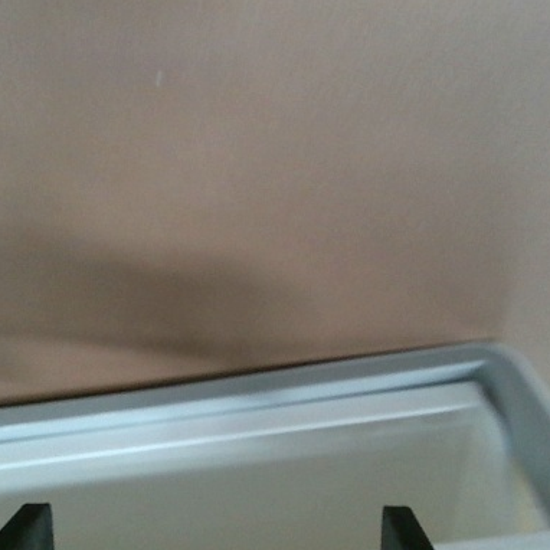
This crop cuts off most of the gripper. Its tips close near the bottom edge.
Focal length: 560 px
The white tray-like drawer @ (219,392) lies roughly 65 millimeters from the fingertips.
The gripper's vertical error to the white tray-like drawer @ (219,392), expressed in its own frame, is 31 millimeters up.
